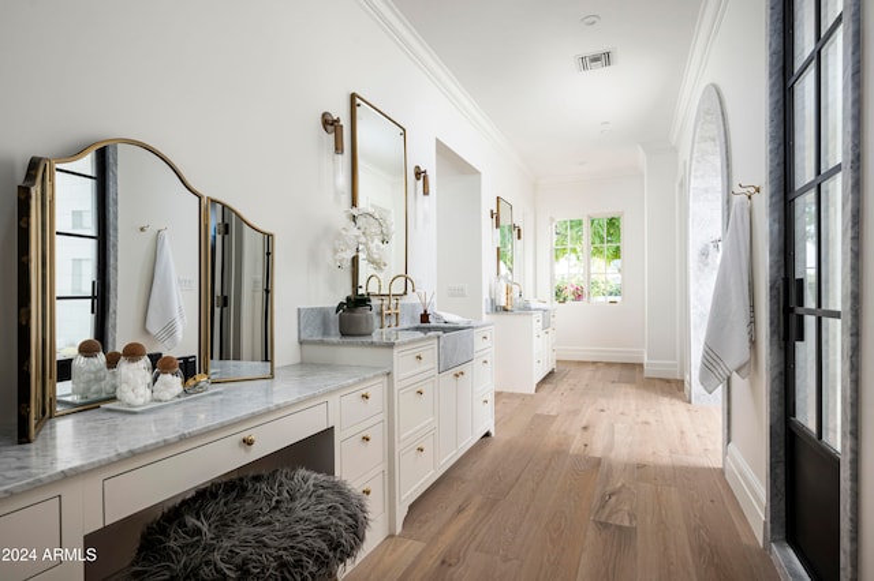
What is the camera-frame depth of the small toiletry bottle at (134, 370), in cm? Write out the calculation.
Edge pixels: (136, 341), (133, 406)
Real size across the line of sight ≈ 18.3 cm
Size in pixels = √((136 - 133)² + (406 - 341)²) = 65 px
Focal length ≈ 500 px
Depth = focal length · real size / size in pixels = 500 · 18.3 / 65 = 140.8 cm
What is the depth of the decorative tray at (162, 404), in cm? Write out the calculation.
Edge pixels: (102, 409), (223, 389)
Real size across the line of sight ≈ 34.2 cm
Size in pixels = √((223 - 102)² + (409 - 389)²) = 123 px
Depth = focal length · real size / size in pixels = 500 · 34.2 / 123 = 139.0 cm
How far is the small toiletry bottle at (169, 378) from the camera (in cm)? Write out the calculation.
Edge pixels: (167, 355), (167, 400)
Real size across the line of sight ≈ 13.7 cm
Size in pixels = 400 - 355 = 45 px
Depth = focal length · real size / size in pixels = 500 · 13.7 / 45 = 152.2 cm
